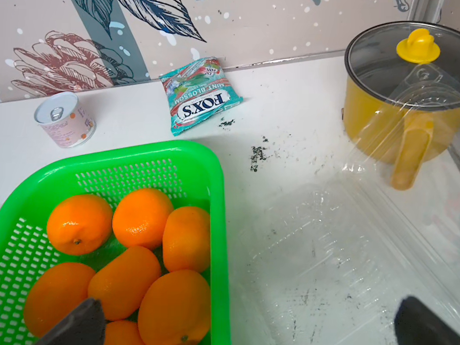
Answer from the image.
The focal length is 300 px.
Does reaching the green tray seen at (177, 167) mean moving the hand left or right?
To grasp the green tray seen at (177, 167), the jaws have to slide left.
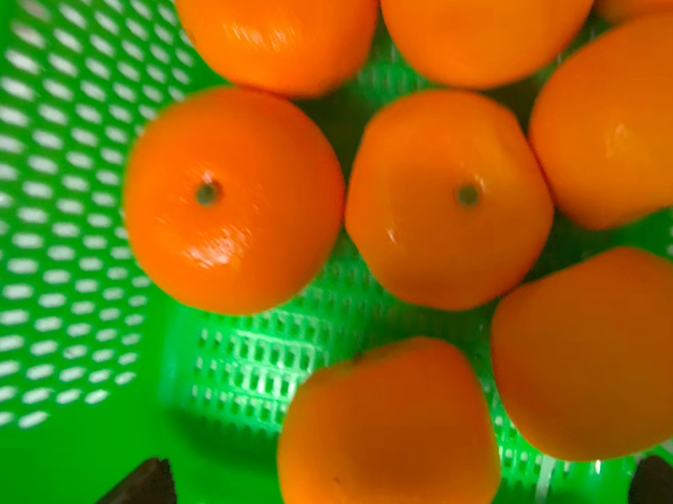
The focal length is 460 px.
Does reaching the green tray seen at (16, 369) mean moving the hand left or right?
To grasp the green tray seen at (16, 369), the jaws have to slide left.
